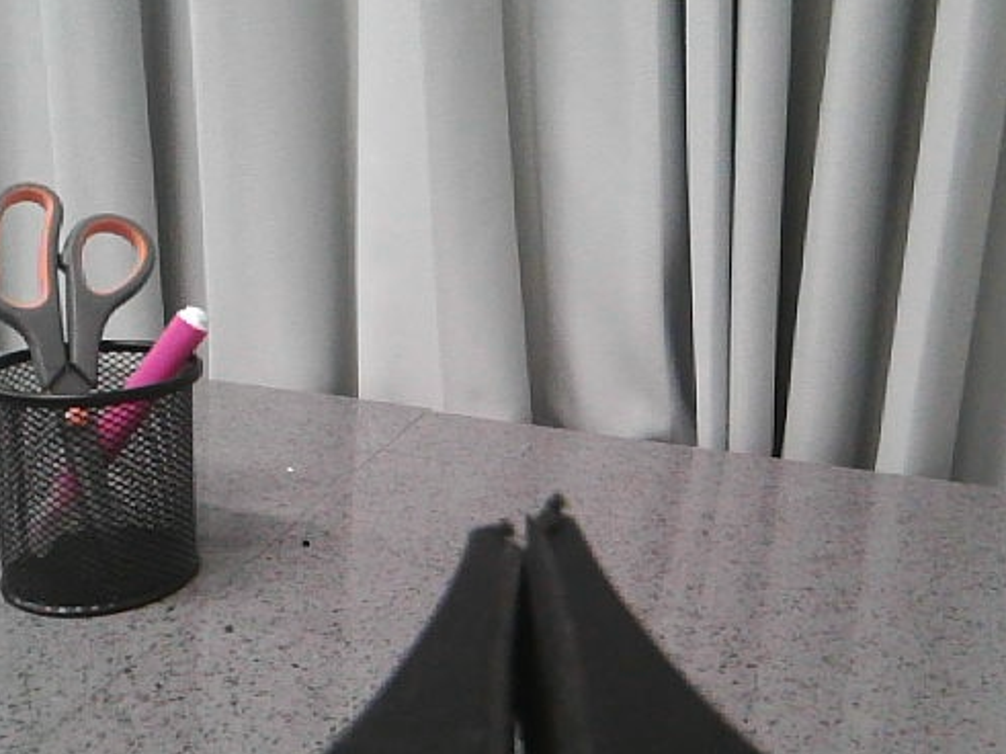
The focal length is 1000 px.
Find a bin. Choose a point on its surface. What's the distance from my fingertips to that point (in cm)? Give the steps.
Where the fingertips would meet: at (534, 595), depth ≈ 11.7 cm
Bin: at (87, 490), depth ≈ 42.1 cm
Ahead = object depth - fingertip depth = 42.1 - 11.7 = 30.4 cm
Right of the fingertips ≈ -18.5 cm
Down from the fingertips ≈ 3.8 cm
Straight-line distance = √(ahead² + right² + down²) = √(30.4² + (-18.5)² + 3.8²) = 35.8 cm
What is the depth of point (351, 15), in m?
0.692
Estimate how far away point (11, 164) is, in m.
0.798
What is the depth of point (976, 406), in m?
0.652
